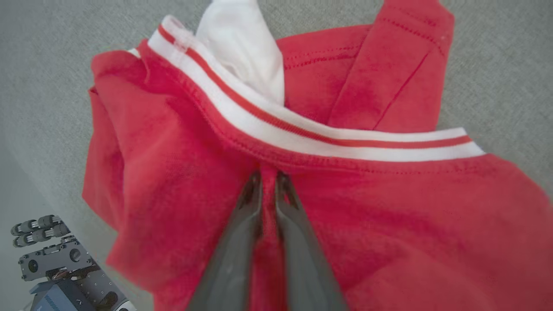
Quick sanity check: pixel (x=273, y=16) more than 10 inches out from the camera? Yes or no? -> no
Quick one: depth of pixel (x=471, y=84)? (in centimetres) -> Close to 10.3 centimetres.
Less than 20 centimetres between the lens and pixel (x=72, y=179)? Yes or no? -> yes
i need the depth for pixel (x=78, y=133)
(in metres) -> Estimated at 0.138 metres.
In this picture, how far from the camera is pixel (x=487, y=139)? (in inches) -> It's 4.0 inches away.
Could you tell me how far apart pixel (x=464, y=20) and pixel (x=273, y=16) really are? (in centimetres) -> That's roughly 10.0 centimetres.
